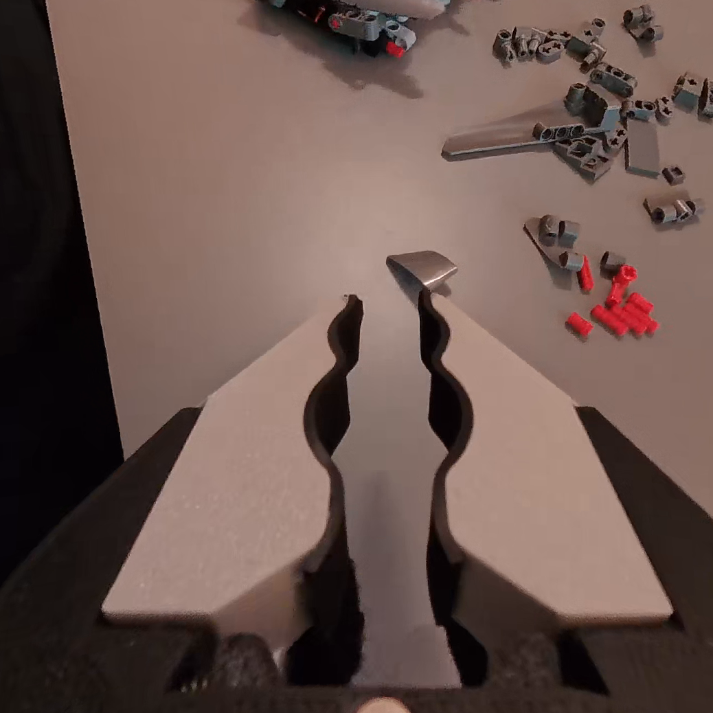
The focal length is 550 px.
Report the depth value at the point at (626, 91). In mm, please. No need to be exact. ~270 mm
Let me know the depth of the point at (367, 338). In mm, please. No need to be exact. ~209 mm
am i right that the point at (501, 639) is further from camera than the loose red pins located at (620, 313) no
Straight-line distance, the point at (578, 652) to the small grey panel located at (420, 266), in mm? No need to be exact. ~170 mm
quick q: the point at (578, 652) farther from cam than the small grey panel located at (420, 266)? no
Calculate the distance from the point at (21, 616) to the loose red pins located at (620, 313). In mm, please. No need to be exact. ~216 mm
